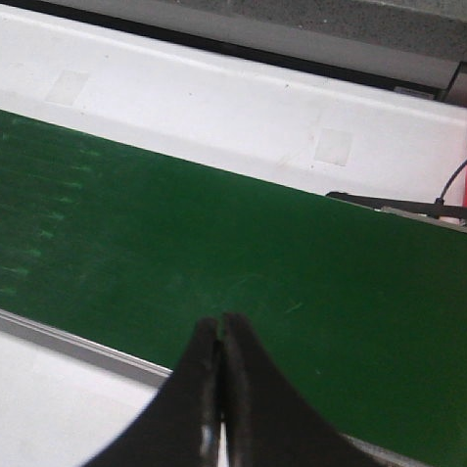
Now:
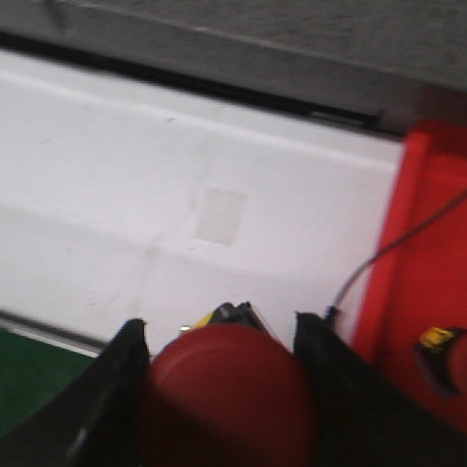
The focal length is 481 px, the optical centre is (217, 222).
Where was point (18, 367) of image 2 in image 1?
[212, 190]
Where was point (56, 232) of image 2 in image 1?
[200, 151]
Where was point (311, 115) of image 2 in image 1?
[395, 89]
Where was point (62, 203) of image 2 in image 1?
[204, 133]
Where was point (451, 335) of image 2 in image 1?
out of view
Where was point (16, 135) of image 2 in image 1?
[166, 90]
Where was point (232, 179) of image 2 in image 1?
[340, 124]
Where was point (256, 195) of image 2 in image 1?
[360, 134]
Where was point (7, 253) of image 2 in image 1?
hidden
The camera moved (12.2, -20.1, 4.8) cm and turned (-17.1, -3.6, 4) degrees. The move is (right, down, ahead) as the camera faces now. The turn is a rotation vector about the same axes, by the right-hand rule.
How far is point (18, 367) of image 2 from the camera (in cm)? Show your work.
In image 1: (212, 190)
Lens distortion: small
With the camera's turn undone = (212, 190) rotated by (17.1, 3.6, -4) degrees = (235, 38)
Disparity in y = 38 - 367 = -329 px
Pixels from centre = 38 - 222 = -184 px
Depth = (focal length * move down - pixels from centre * move ahead) / disparity = (481 * (-20.1) - (-184) * 4.8) / (-329) = (-9668.1 - (-883.2)) / (-329) = -8784.9 / (-329) = 26.7 cm
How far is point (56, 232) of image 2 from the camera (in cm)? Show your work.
In image 1: (200, 151)
Lens distortion: small
With the camera's turn undone = (200, 151) rotated by (17.1, 3.6, -4) degrees = (220, -7)
Disparity in y = -7 - 232 = -239 px
Pixels from centre = -7 - 222 = -229 px
Depth = (focal length * move down - pixels from centre * move ahead) / disparity = (481 * (-20.1) - (-229) * 4.8) / (-239) = (-9668.1 - (-1099.2)) / (-239) = -8568.9 / (-239) = 35.9 cm
